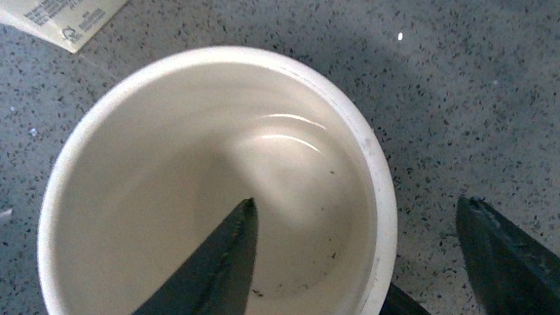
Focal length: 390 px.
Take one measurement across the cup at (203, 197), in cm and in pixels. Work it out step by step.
Actual size ≈ 9.3 cm
Edge pixels: (45, 197), (394, 197)
Size in the image = 394 - 45 = 349 px
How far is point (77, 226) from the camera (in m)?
0.110
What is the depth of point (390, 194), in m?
0.099
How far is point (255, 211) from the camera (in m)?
0.099
